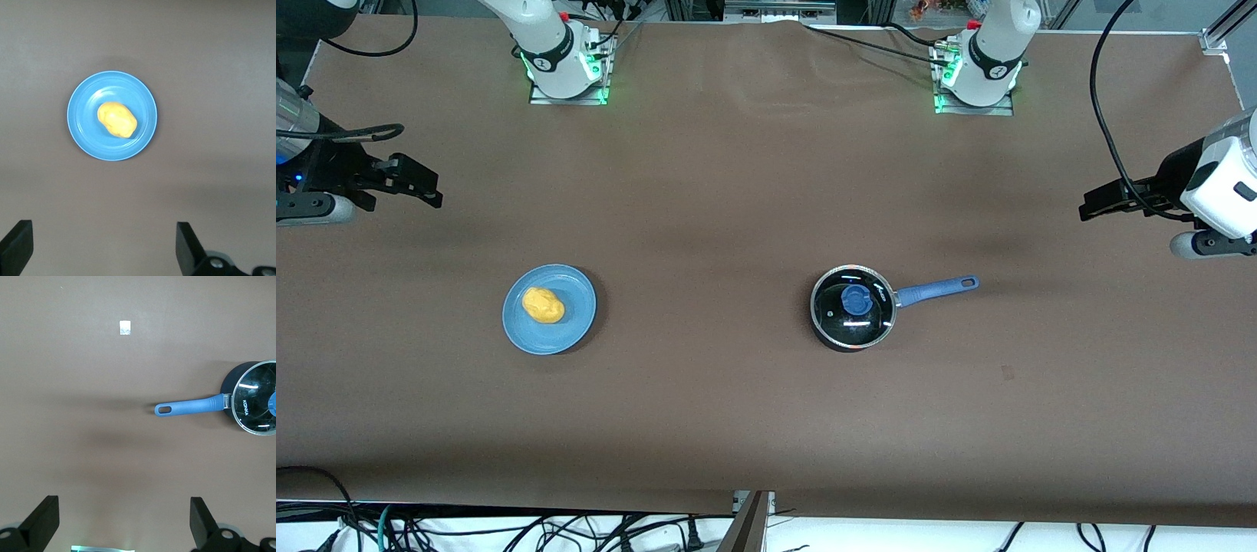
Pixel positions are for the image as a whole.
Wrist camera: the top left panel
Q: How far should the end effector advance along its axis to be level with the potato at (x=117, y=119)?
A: 36.0 centimetres
